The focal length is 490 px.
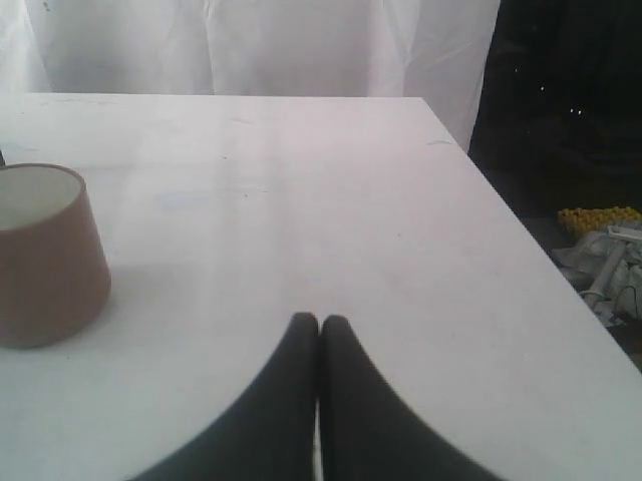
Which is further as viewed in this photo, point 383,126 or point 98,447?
point 383,126

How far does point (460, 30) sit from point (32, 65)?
0.62 m

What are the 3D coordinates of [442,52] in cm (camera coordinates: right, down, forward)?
(19.1, -25.7, 77.2)

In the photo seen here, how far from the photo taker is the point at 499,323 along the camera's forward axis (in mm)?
340

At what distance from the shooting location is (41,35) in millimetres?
678

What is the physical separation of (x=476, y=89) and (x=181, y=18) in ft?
1.54

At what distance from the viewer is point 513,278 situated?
38.2 cm

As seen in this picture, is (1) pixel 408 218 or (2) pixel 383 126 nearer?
(1) pixel 408 218

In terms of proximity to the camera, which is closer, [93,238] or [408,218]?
[93,238]

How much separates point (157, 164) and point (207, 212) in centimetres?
11.7

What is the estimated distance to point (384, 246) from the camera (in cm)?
41.2

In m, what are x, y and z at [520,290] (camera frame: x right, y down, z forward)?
(0.149, 0.054, 0.371)

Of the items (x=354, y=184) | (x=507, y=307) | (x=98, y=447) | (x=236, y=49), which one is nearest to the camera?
(x=98, y=447)

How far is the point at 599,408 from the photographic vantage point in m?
0.28

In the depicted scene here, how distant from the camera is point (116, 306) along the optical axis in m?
0.35

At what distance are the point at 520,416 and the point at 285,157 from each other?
358 millimetres

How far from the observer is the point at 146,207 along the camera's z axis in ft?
1.50

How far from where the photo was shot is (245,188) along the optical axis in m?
0.49

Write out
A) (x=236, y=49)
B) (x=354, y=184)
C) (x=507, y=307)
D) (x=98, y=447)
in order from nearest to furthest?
(x=98, y=447) < (x=507, y=307) < (x=354, y=184) < (x=236, y=49)

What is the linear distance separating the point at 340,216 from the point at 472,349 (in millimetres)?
175

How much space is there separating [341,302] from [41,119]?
0.50 meters

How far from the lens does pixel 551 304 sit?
0.36m

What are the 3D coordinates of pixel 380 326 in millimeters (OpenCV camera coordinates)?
(41, 73, 333)
